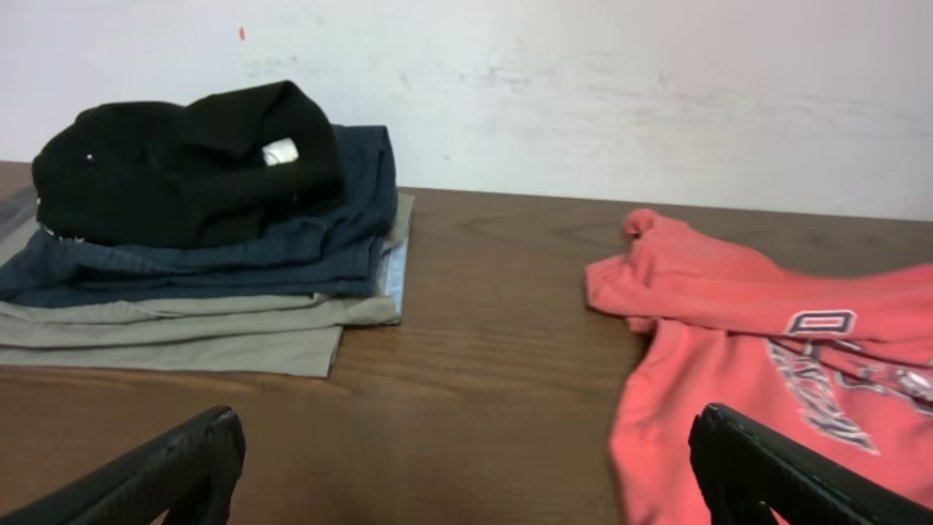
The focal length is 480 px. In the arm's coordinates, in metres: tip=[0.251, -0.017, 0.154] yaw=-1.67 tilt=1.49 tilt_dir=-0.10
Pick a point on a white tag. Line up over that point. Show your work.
White tag: pixel (280, 153)
Going straight down, the gripper lands: below the picture
Offset right in the picture ≈ -0.163 m
Offset up in the picture ≈ 0.345 m
Picture right, in the arm's axes = (cos(yaw), sin(yaw)) = (cos(-1.67), sin(-1.67)) = (-0.099, -0.995)
Picture up, in the arm's axes = (-sin(yaw), cos(yaw)) = (0.995, -0.099)
Move = offset right · picture right + offset up · picture up = -0.163 · (-0.099, -0.995) + 0.345 · (0.995, -0.099) = (0.359, 0.128) m
Target = tip + move = (0.251, -0.017) + (0.359, 0.128) = (0.610, 0.111) m
Length of the move = √(0.359² + 0.128²) = 0.381 m
Lined up already (within 0.02 m)? 0.381 ≥ 0.02, so no
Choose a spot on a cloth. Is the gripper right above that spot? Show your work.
Cloth: pixel (147, 159)
Going straight down, the gripper lands: below the picture
Offset right in the picture ≈ -0.255 m
Offset up in the picture ≈ 0.302 m
Picture right, in the arm's axes = (cos(yaw), sin(yaw)) = (cos(-1.67), sin(-1.67)) = (-0.099, -0.995)
Picture up, in the arm's axes = (-sin(yaw), cos(yaw)) = (0.995, -0.099)
Move = offset right · picture right + offset up · picture up = -0.255 · (-0.099, -0.995) + 0.302 · (0.995, -0.099) = (0.326, 0.224) m
Target = tip + move = (0.251, -0.017) + (0.326, 0.224) = (0.577, 0.207) m
Length of the move = √(0.326² + 0.224²) = 0.396 m
Lined up (within 0.02 m)? 0.396 ≥ 0.02, so no
